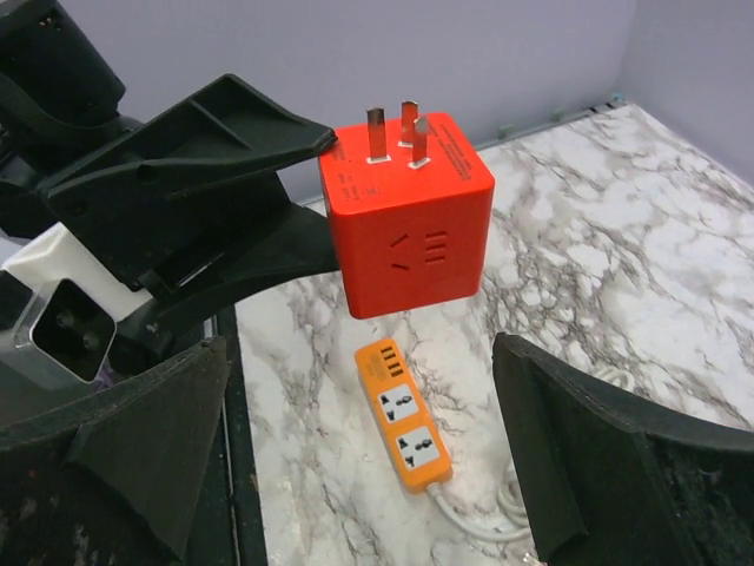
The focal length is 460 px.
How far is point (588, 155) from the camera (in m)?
0.705
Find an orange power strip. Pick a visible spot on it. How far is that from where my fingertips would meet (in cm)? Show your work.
Where the fingertips would meet: at (362, 347), depth ≈ 14.9 cm
Orange power strip: at (420, 456), depth ≈ 43.5 cm
Ahead = object depth − fingertip depth = 43.5 − 14.9 = 28.6 cm
Right of the fingertips ≈ 4.3 cm
Down from the fingertips ≈ 14.1 cm
Straight-line distance = √(ahead² + right² + down²) = √(28.6² + 4.3² + 14.1²) = 32.2 cm
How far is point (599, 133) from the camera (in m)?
0.733
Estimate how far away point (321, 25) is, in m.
0.601
